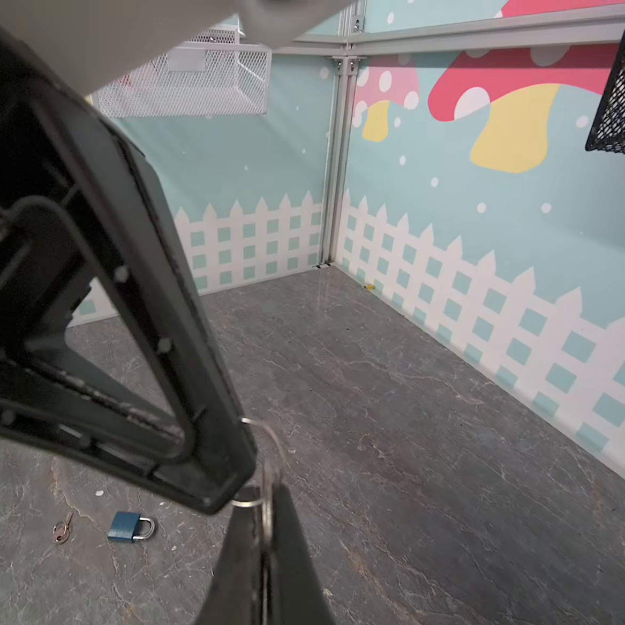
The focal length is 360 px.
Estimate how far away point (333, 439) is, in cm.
45.9
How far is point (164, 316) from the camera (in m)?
0.072
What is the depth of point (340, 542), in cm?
35.9
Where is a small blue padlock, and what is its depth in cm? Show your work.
Pixel: (125, 523)
Endpoints: (110, 526), (154, 527)
Span in the image = sqrt((154 - 110)^2 + (527 - 526)^2) = 44 px
True span: about 4.3 cm
Distance = focal length * true span / span in the image = 360 * 4.3 / 44 = 35.2 cm
